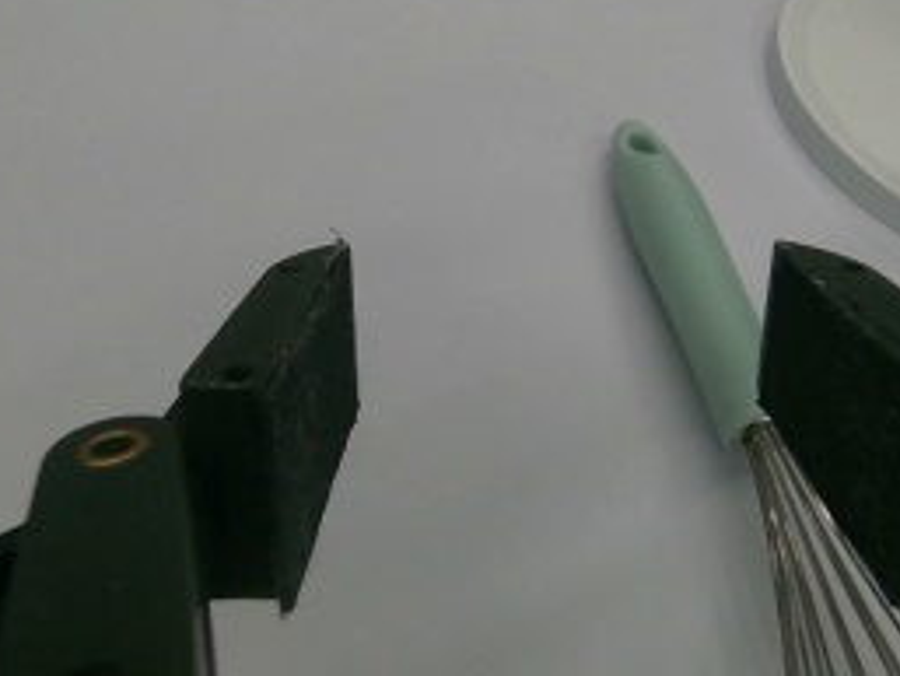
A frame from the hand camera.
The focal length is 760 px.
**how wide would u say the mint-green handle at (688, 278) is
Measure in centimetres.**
2.2 centimetres.

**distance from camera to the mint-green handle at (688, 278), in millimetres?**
212 millimetres.

